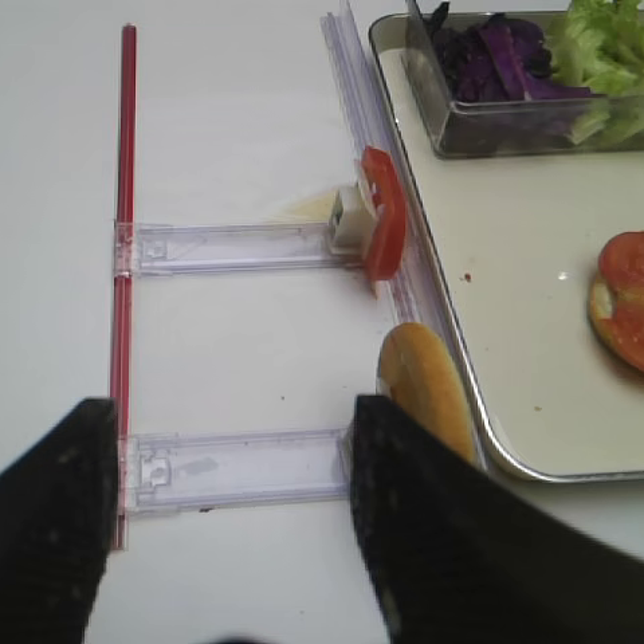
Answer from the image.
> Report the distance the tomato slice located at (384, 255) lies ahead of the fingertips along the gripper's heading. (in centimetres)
24.0
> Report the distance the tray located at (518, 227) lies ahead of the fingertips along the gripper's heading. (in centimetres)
30.6
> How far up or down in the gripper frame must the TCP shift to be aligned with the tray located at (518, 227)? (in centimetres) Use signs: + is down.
+4.7
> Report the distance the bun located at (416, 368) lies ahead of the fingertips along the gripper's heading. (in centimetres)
13.9
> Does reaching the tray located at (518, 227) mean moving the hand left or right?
right
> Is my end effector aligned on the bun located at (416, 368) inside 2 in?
no
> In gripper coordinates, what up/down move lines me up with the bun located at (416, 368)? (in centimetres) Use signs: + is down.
+6.0
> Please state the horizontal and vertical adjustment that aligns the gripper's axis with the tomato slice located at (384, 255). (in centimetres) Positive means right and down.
(+8.5, +4.4)
